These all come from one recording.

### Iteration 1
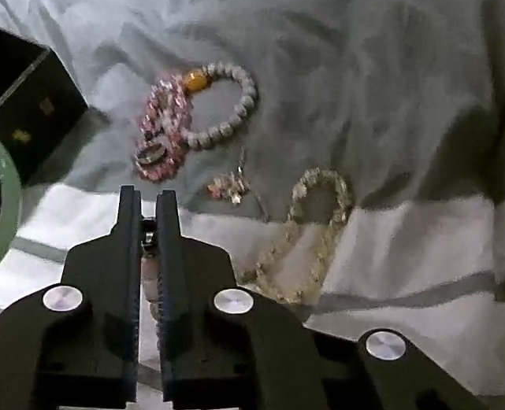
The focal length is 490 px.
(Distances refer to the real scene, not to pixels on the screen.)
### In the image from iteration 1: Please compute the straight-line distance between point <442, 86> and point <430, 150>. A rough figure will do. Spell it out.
Thirty-nine millimetres.

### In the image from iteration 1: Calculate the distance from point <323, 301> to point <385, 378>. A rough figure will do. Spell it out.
One hundred fifty-three millimetres.


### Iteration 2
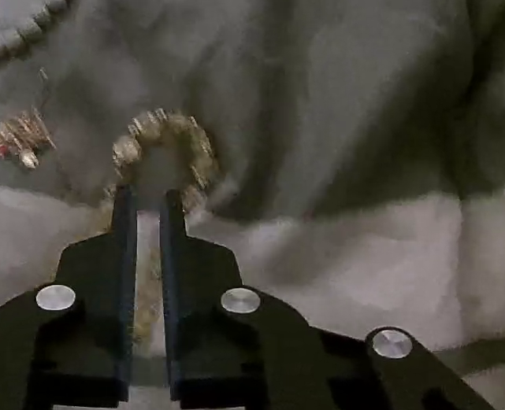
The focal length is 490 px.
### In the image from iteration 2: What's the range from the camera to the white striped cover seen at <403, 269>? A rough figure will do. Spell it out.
One hundred twenty-five millimetres.

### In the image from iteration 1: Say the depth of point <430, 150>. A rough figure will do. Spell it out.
Two hundred twenty-eight millimetres.

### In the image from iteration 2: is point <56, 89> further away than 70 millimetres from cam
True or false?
True.

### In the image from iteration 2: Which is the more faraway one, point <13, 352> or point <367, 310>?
Point <367, 310>.

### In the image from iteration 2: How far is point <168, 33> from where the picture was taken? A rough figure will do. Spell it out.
One hundred fifty-seven millimetres.

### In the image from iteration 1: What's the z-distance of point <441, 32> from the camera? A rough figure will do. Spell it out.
Two hundred forty-eight millimetres.

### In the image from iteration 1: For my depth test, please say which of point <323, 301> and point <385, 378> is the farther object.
Point <323, 301>.

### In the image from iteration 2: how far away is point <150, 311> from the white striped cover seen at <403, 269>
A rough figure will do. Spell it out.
Seventy-two millimetres.

